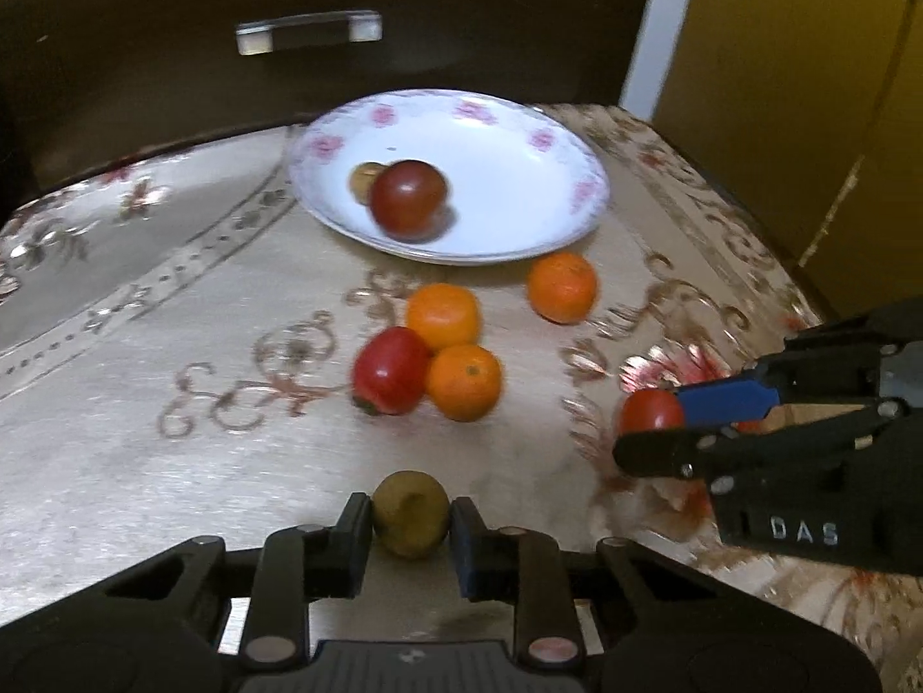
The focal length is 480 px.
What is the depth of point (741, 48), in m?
0.504
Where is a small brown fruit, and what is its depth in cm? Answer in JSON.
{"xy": [363, 179], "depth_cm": 24.4}
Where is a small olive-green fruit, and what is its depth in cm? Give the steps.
Position in the image: (410, 520)
Opposite edges: (407, 471), (415, 559)
Size in the image = sqrt((415 - 407)**2 + (559 - 471)**2) = 88 px
Physical size ~ 2.8 cm
Depth = focal length * physical size / size in the image = 480 * 2.8 / 88 = 15.3 cm
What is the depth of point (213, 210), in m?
0.263
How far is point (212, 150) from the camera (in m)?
0.288
